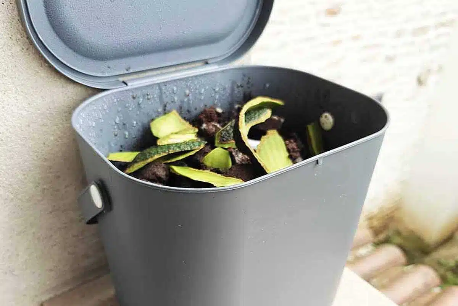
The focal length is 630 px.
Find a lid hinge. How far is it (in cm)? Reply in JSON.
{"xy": [169, 73], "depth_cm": 59.4}
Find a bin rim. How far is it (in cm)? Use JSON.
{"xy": [231, 186], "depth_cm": 42.4}
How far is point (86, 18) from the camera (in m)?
0.521
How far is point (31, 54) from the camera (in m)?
0.513
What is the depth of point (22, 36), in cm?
50.4
